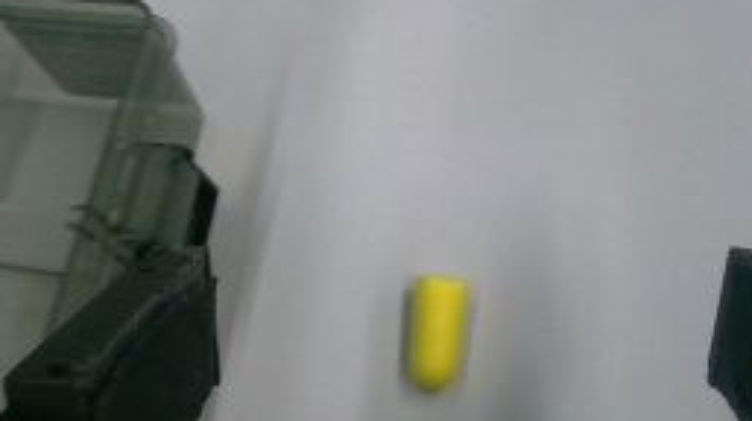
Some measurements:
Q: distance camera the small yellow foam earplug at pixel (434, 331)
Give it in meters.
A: 0.137 m
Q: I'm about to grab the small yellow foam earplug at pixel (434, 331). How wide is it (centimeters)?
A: 1.1 cm
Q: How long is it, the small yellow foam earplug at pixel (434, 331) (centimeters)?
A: 2.5 cm
